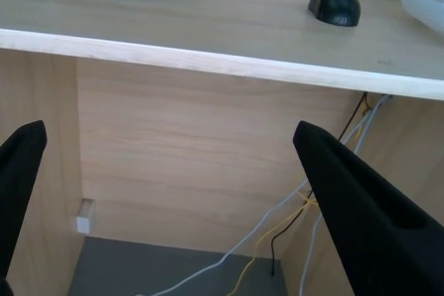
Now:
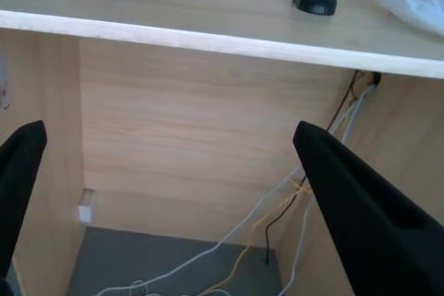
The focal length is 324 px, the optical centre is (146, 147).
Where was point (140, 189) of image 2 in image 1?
[141, 199]
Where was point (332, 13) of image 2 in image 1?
[355, 24]
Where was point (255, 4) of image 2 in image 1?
[269, 13]
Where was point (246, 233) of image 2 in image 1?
[252, 245]
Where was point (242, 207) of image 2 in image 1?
[247, 218]
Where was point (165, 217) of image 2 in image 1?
[166, 227]
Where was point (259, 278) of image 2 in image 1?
[264, 292]
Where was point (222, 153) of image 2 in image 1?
[226, 163]
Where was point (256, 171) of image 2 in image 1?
[262, 182]
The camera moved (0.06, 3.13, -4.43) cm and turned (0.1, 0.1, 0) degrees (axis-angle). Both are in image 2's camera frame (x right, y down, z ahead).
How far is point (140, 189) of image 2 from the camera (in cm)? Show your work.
In image 1: (141, 199)
Lens distortion: small
Without the rotation = (141, 199) rotated by (-0.1, -0.1, 0) degrees = (140, 200)
Parallax in y = 200 - 189 = 11 px
Pixels from centre = 200 - 147 = 53 px
Depth = (focal length * move down - pixels from centre * move ahead) / parallax = (324 * 3.13 - 53 * (-4.43)) / 11 = (1014.12 - (-234.79)) / 11 = 1248.91 / 11 = 113.5 cm
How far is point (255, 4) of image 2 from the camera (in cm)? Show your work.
In image 1: (269, 13)
Lens distortion: small
Without the rotation = (269, 13) rotated by (-0.1, -0.1, 0) degrees = (268, 14)
Parallax in x = 268 - 255 = 13 px
Pixels from centre = 268 - 146 = 122 px
Depth = (focal length * move right - pixels from centre * move ahead) / parallax = (324 * 0.06 - 122 * (-4.43)) / 13 = (19.44 - (-540.46)) / 13 = 559.9 / 13 = 43.1 cm
